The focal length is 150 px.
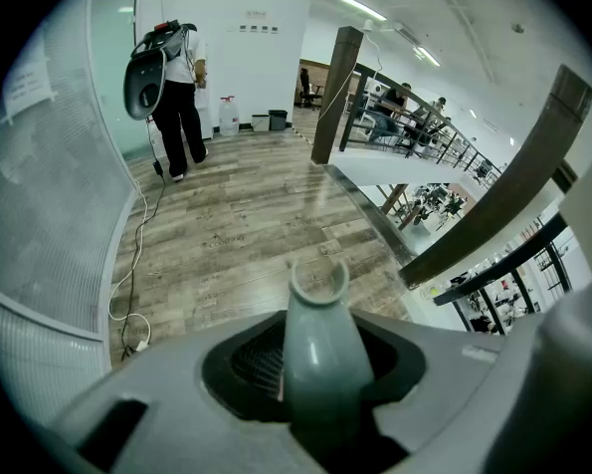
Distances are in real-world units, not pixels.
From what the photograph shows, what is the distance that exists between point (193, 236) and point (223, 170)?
31.80 inches

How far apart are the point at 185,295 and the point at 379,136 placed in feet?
12.306

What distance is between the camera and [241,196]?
3.843 feet

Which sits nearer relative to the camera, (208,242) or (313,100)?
(208,242)

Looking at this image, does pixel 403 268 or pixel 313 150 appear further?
pixel 313 150

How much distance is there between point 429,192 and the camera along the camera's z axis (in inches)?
180.54

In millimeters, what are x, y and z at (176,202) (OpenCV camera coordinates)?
(-1007, -289, 1081)

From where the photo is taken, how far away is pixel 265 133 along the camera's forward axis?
2.088 m

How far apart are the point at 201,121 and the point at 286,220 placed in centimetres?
207.1

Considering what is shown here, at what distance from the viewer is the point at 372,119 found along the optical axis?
2343mm

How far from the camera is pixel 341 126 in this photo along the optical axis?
103.99 inches

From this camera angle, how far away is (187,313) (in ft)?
2.121

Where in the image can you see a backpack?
(144, 84)

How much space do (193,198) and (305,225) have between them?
962mm

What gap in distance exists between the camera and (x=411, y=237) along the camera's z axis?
3.403 m

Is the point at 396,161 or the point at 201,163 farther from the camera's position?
the point at 396,161

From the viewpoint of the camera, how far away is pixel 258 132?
2.101 meters

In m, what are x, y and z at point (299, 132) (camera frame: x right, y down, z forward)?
(0.046, -1.777, 2.274)
